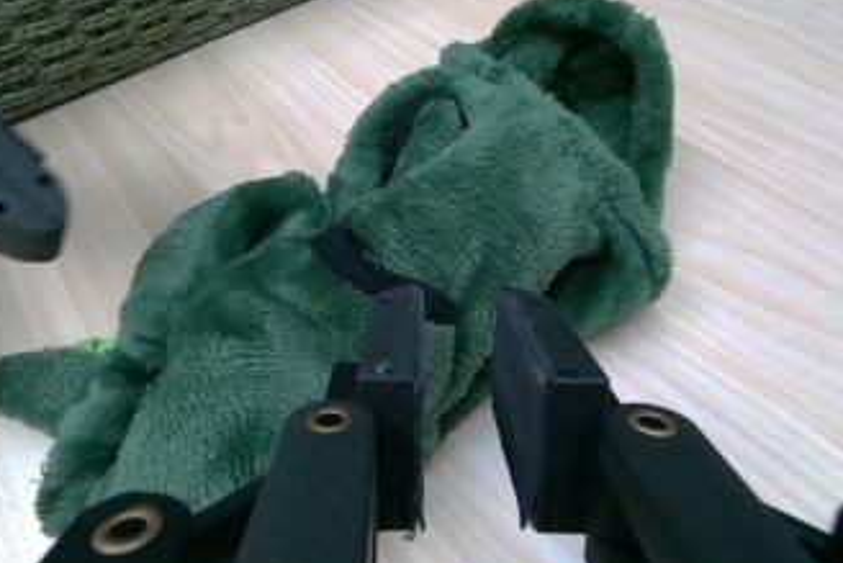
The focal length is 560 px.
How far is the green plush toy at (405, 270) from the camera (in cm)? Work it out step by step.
True span ~ 24.3 cm
Edge pixels: (36, 504), (672, 102)
Span in pixels = sqrt((672 - 36)**2 + (504 - 102)**2) = 752 px
Distance from the camera = focal length * true span / span in pixels = 560 * 24.3 / 752 = 18.1 cm
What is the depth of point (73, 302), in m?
0.23
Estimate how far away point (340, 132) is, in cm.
27.7
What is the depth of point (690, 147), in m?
0.26
